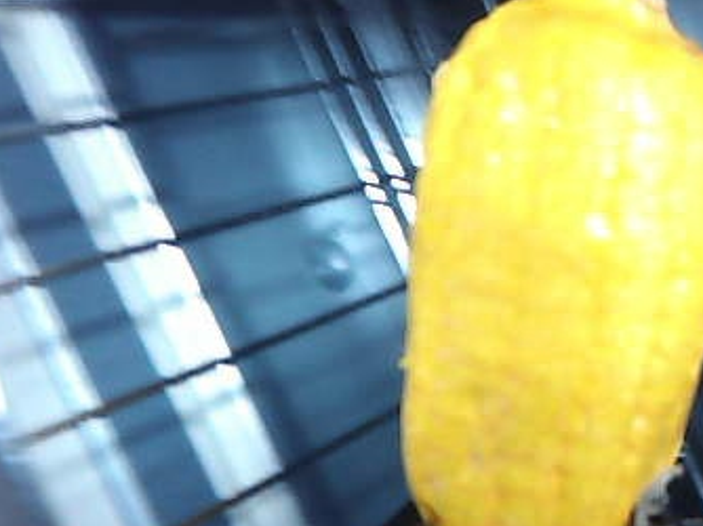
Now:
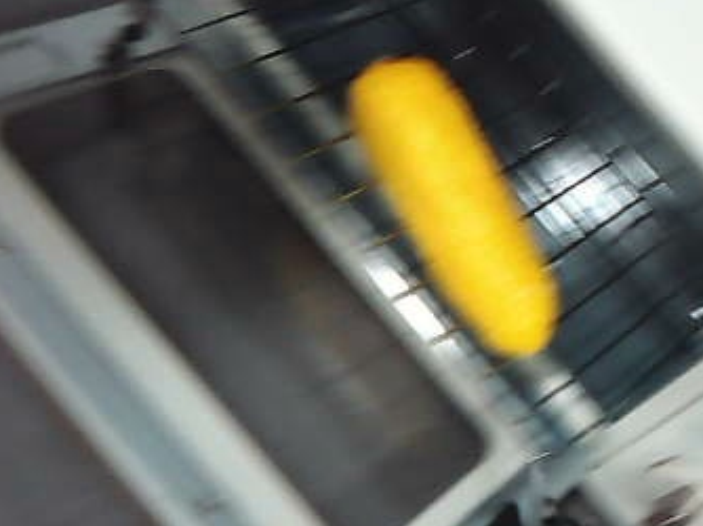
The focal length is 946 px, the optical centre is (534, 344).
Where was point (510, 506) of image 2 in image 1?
on the gripper
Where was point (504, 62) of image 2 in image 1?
hidden
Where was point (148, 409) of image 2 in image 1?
out of view
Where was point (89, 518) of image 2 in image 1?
out of view
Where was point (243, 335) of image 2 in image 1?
out of view
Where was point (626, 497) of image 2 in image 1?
out of view
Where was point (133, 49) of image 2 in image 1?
out of view
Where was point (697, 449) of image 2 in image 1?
out of view
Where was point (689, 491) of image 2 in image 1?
out of view
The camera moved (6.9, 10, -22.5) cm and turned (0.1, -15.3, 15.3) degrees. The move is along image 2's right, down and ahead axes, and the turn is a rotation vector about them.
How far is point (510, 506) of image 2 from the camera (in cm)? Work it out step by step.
Same point in image 1: it moves with the camera, so can't triangulate
Depth ≈ 12.7 cm
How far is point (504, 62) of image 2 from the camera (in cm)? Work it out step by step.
Same point in image 1: hidden, so can't triangulate
Depth ≈ 52.6 cm
